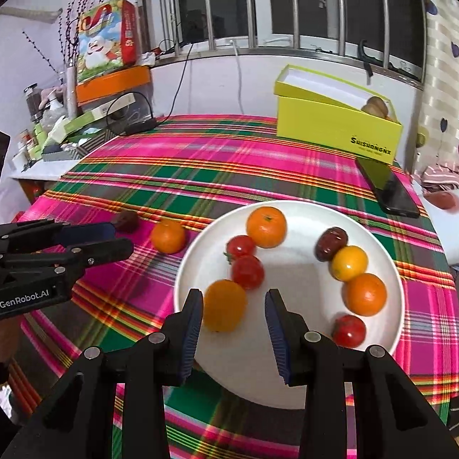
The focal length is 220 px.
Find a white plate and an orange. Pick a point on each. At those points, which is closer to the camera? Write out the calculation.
White plate: pixel (238, 359), depth ≈ 14.5 cm
Orange: pixel (266, 226), depth ≈ 19.7 cm
Comparison: 14.5 < 19.7
Closer: white plate
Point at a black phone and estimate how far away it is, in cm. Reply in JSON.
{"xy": [395, 200], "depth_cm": 25.8}
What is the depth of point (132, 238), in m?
0.244
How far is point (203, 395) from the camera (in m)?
0.129
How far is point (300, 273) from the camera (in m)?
0.193
